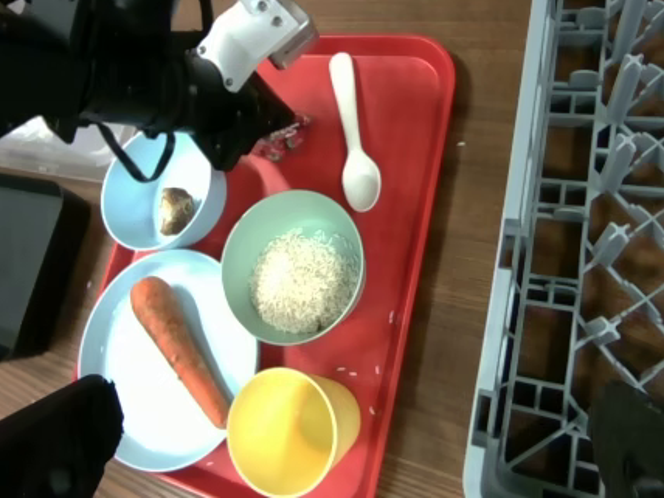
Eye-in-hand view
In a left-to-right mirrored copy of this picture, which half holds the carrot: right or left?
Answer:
Right
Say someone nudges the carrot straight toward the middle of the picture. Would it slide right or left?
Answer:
Right
